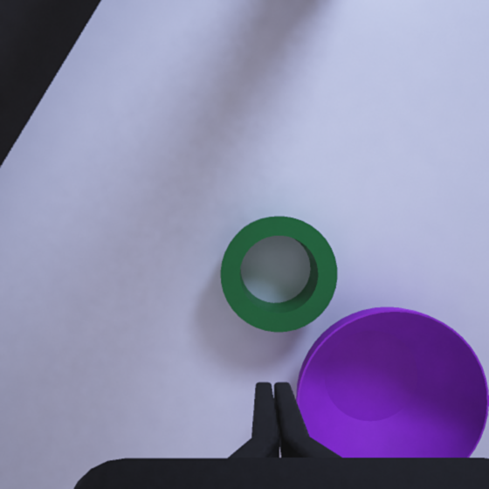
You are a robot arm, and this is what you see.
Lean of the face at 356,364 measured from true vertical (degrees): 90
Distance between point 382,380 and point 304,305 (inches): 5.3
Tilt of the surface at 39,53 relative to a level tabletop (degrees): 90
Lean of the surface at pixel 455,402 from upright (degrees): 29
